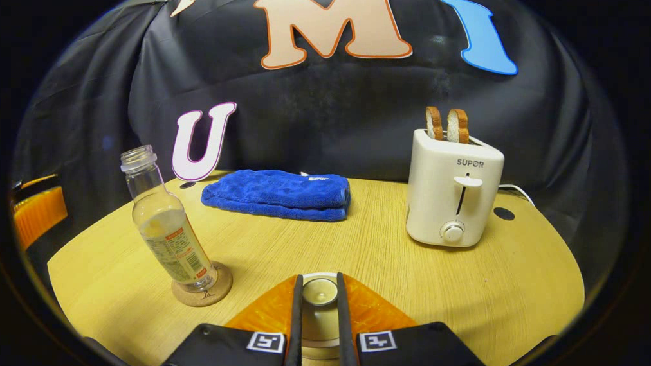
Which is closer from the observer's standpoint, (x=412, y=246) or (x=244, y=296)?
(x=244, y=296)

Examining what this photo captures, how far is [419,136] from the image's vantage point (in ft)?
0.991

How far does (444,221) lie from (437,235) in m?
0.029

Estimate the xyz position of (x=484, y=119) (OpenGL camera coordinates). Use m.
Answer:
(0.375, 0.174, -0.355)

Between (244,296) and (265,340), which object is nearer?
(265,340)

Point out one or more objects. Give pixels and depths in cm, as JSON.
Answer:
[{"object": "teacup lid", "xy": [320, 291], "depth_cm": 12.2}]

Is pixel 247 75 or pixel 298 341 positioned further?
pixel 247 75

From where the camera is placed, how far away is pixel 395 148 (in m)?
0.481

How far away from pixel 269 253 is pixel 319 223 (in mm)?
109

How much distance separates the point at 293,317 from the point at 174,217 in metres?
0.153

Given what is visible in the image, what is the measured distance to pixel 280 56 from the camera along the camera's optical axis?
0.441m

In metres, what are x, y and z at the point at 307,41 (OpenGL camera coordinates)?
(-0.042, 0.413, -0.405)

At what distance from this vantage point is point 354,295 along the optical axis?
108 millimetres

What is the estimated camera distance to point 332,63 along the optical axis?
428mm

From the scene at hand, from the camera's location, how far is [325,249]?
284 mm

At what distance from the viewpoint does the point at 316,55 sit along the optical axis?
425 mm

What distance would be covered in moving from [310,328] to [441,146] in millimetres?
251

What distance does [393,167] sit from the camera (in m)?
0.504
